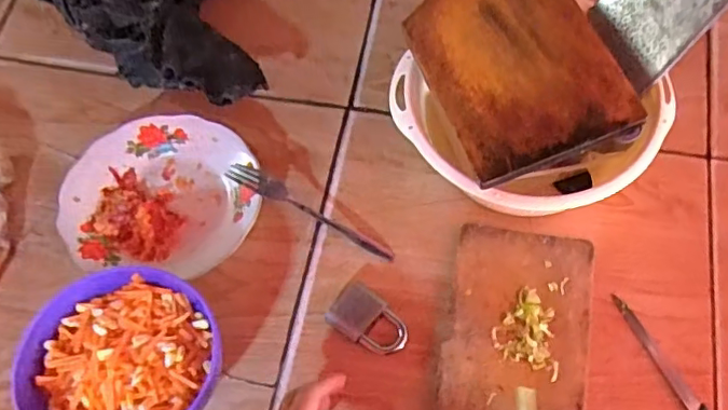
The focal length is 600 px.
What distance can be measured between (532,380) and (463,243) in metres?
0.15

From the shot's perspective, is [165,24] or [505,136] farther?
[165,24]

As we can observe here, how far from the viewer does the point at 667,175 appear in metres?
0.61

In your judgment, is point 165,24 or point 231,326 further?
point 165,24

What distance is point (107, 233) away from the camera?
63.1 cm

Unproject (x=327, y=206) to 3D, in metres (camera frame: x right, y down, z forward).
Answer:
(-0.032, 0.004, 0.638)

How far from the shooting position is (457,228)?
0.60 meters

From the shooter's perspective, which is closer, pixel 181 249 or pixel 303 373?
pixel 303 373

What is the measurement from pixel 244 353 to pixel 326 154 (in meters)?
0.23

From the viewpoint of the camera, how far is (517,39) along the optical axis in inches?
22.34

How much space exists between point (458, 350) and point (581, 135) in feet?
0.73

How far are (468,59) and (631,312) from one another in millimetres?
285

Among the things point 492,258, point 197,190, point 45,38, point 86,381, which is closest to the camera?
point 86,381

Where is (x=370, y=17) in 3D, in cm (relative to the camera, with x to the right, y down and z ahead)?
(1.6, -21.9, 75.2)

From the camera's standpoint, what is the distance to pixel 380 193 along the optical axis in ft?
2.10

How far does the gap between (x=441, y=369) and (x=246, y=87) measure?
13.05 inches

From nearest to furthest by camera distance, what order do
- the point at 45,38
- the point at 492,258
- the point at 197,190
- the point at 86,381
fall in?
the point at 86,381 < the point at 492,258 < the point at 197,190 < the point at 45,38

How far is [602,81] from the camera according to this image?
0.53 metres

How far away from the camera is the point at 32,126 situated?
724 mm

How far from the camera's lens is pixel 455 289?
22.16 inches

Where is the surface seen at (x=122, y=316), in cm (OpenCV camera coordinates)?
(-19.7, 9.7, 54.8)

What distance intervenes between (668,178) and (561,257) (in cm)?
16.4

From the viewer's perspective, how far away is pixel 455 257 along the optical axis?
1.918 ft
